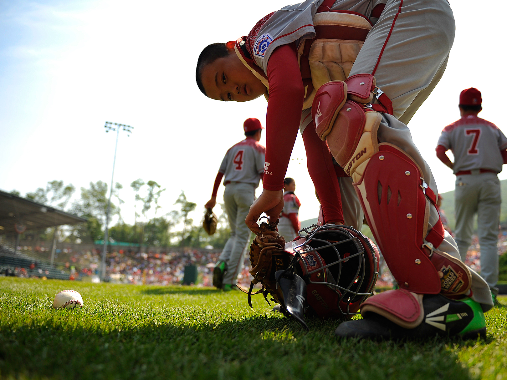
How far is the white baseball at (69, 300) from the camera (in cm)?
199.8
